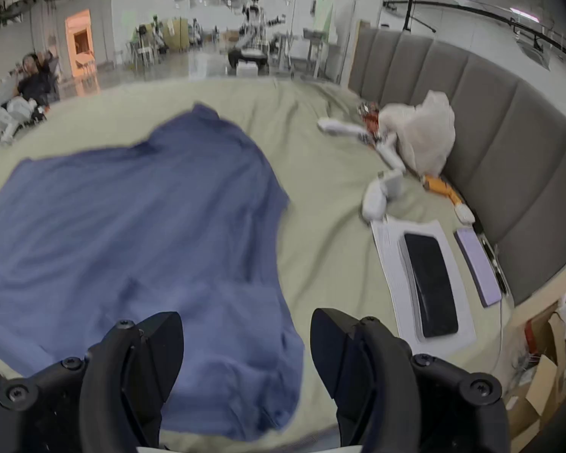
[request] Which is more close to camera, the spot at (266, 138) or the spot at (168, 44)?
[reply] the spot at (266, 138)
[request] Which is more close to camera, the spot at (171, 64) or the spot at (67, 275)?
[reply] the spot at (67, 275)
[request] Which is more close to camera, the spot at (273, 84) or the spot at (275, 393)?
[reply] the spot at (275, 393)
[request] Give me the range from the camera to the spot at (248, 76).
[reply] About 269.3cm.
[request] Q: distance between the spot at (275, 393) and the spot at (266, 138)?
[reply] Around 42.9cm.
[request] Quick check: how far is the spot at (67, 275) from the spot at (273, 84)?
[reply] My estimate is 90.0cm.
